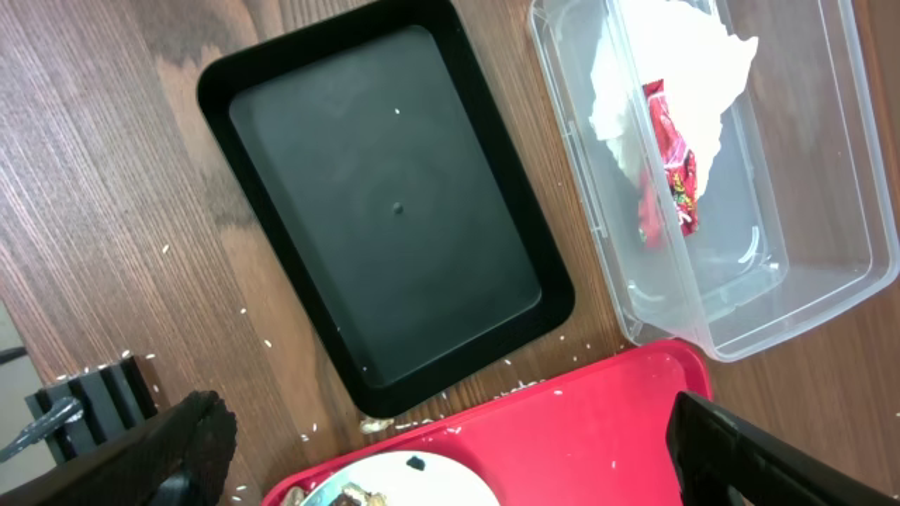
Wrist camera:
Input: From the wrist camera, does the red tray at (560, 443) show up left or right of the gripper?
Output: Right
Input: Up or down from the gripper's aim in the wrist cam: how far to the red tray at (560, 443)? A rough figure will do. Say it as you would aloud.
Output: Two hundred fifty-four millimetres down
Input: How far past the fingertips, in the pointing direction, is the red tray at (560, 443)? A rough figure will do. Say it as you would aloud.
Output: Two hundred sixteen millimetres
